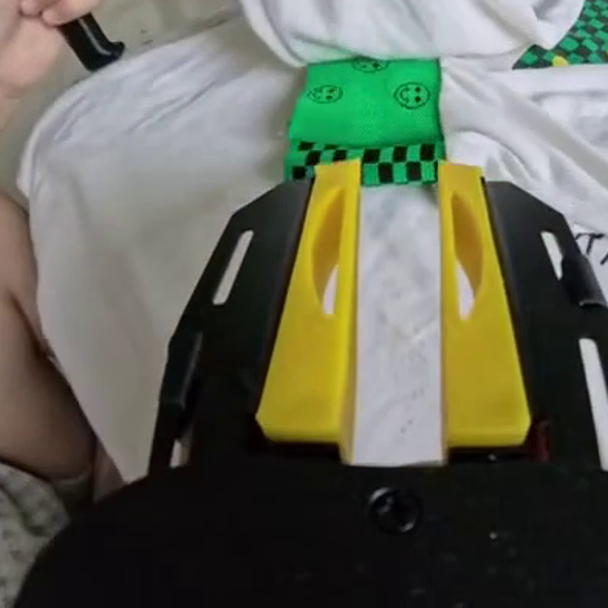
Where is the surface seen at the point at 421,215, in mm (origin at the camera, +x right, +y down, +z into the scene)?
(75, -55, 268)

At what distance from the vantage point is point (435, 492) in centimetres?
5.5

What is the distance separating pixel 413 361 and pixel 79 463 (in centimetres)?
58.3

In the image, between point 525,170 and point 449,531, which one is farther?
point 525,170

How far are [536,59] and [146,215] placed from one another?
1.166 feet

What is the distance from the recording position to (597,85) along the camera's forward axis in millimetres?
277

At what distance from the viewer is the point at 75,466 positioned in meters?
0.608

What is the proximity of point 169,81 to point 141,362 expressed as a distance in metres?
0.260

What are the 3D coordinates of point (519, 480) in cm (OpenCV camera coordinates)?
(2.7, 2.5, 5.3)

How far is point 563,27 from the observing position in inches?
12.40

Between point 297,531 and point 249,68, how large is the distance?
39.6 cm

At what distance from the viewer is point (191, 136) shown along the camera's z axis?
13.37 inches

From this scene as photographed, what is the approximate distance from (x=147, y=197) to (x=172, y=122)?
0.077 metres

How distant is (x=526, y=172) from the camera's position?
25.5 centimetres

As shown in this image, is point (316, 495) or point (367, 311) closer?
point (316, 495)

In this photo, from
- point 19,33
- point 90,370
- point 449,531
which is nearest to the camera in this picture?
point 449,531

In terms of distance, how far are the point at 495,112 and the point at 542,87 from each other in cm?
6.9

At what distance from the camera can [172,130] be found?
0.346 metres

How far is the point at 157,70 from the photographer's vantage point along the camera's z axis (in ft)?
1.246

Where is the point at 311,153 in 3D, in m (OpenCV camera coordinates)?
(0.003, -0.100, 0.285)

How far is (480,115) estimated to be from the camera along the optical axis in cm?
26.5

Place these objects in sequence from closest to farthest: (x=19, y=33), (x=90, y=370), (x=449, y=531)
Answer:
(x=449, y=531)
(x=19, y=33)
(x=90, y=370)

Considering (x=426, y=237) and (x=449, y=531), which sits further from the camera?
(x=426, y=237)
